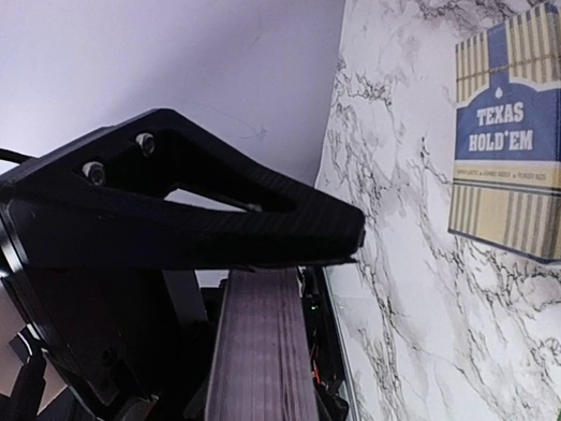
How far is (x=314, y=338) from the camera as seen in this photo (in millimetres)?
419

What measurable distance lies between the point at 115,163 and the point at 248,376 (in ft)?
0.209

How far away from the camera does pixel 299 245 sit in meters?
0.073

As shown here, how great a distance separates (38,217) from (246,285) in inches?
2.11

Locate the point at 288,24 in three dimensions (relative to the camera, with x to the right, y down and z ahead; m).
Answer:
(0.012, -0.243, 0.443)

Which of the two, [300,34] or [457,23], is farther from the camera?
[300,34]

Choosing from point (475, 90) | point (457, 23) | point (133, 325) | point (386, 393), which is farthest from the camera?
point (386, 393)

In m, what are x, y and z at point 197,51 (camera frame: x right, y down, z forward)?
(-0.108, -0.212, 0.453)

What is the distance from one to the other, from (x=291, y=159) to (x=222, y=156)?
468mm

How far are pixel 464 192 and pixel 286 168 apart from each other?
428 mm

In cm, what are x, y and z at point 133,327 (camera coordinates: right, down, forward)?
(-5.1, 4.0, 11.7)

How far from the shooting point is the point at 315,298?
1.451 ft

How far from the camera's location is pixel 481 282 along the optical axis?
0.160 metres

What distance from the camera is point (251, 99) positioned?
0.500 meters

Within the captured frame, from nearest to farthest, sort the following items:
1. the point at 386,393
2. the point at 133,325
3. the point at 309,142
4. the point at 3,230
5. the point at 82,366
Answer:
the point at 3,230
the point at 82,366
the point at 133,325
the point at 386,393
the point at 309,142

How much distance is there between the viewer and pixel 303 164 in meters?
0.567

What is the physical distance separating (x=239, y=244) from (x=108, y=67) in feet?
1.600

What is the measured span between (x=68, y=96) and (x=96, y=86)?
49mm

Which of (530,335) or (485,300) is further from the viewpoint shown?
(485,300)

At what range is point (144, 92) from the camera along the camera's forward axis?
0.479 metres

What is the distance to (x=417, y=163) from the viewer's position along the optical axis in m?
0.233

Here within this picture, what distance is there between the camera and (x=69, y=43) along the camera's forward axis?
1.377 ft

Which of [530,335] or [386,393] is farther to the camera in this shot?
[386,393]
